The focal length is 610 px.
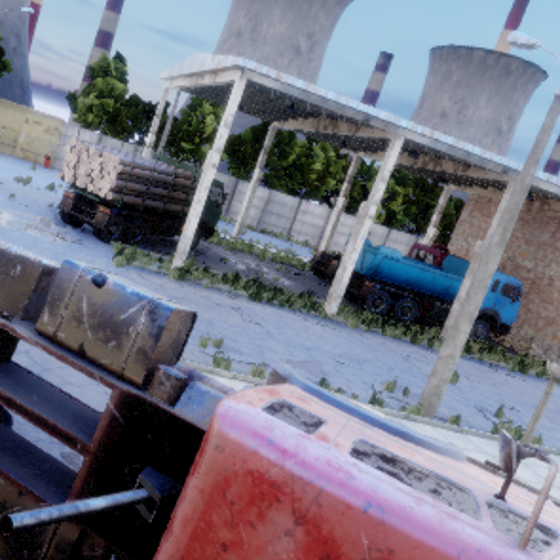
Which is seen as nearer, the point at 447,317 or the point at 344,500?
the point at 344,500

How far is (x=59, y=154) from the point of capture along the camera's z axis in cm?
4460

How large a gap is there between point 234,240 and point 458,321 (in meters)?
22.4

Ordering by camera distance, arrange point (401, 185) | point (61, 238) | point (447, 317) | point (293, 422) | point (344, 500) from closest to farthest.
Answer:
point (344, 500)
point (293, 422)
point (61, 238)
point (447, 317)
point (401, 185)

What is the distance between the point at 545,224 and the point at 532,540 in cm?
3503

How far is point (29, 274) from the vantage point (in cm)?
648

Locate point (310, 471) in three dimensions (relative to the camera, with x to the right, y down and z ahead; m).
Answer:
(0.12, 0.97, 3.24)

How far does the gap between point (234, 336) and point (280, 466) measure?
14408 millimetres

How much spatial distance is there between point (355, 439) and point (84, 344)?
3.17m

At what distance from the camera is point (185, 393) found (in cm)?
582

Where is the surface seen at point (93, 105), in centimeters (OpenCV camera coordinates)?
(-1734, -1627, 5334)

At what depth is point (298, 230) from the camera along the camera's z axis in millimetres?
54395

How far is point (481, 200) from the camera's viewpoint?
4112 centimetres

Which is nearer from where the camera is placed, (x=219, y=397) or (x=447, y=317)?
(x=219, y=397)

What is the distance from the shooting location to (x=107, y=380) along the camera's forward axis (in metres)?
5.71

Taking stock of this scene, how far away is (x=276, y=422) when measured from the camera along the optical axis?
3.58 metres

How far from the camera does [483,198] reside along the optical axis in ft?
135

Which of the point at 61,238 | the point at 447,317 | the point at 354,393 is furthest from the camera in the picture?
the point at 447,317

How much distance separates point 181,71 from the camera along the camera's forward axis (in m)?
29.2

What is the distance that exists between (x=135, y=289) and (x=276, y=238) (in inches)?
1836

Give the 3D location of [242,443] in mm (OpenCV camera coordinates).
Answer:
(-233, 869, 3338)

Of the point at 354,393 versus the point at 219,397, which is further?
the point at 354,393

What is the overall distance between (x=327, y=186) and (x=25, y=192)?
114 feet
